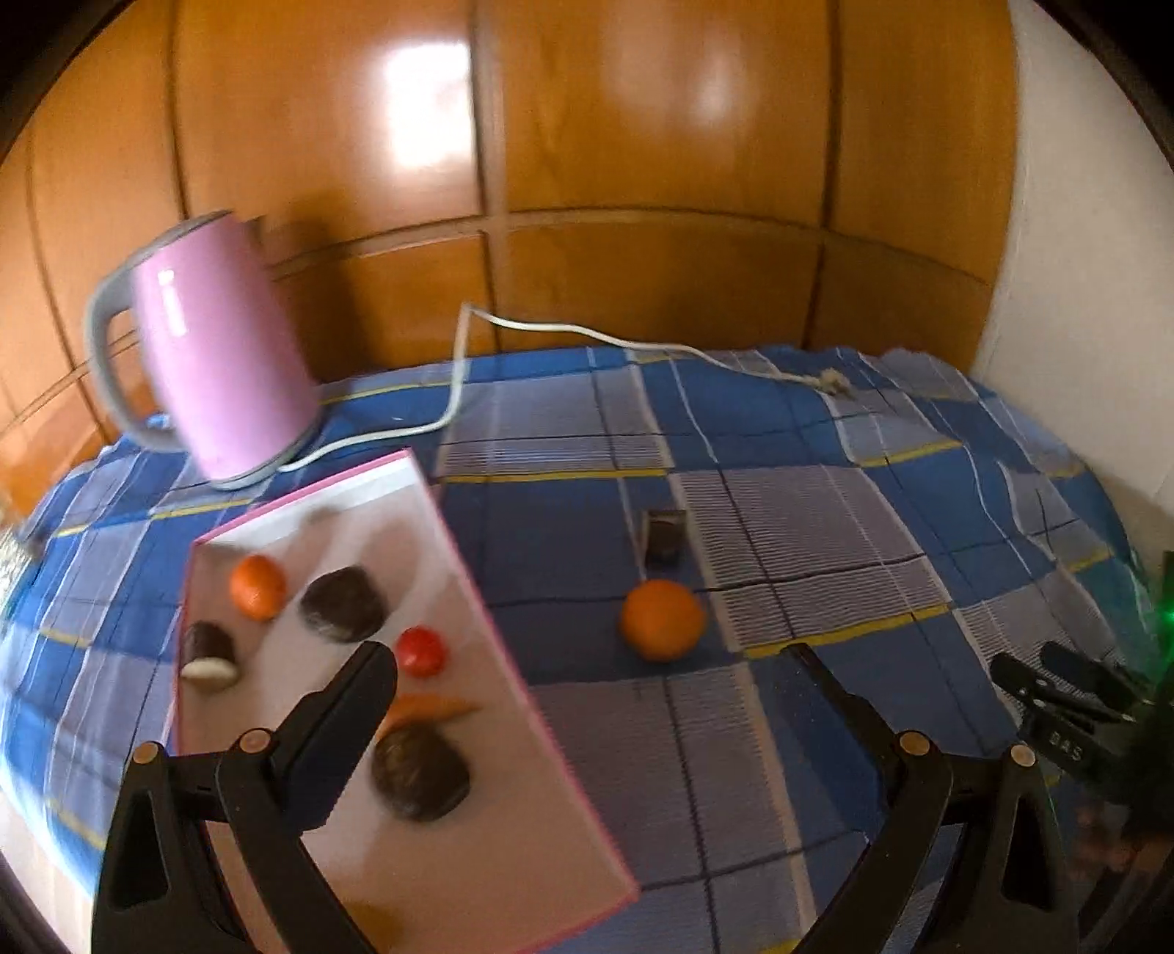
If the wrist camera were rolled a half turn about its viewing axis before the shot, which side of the small orange fruit at (662,617) would the pink kettle appear on, right or left? right
If the small orange fruit at (662,617) should be pushed toward the pink kettle, do the fingers go on its left or right side in the camera image? right
Reading the image line by line, starting at the top like a page of text, which of the pink kettle or the small orange fruit at (662,617) comes earlier? the pink kettle
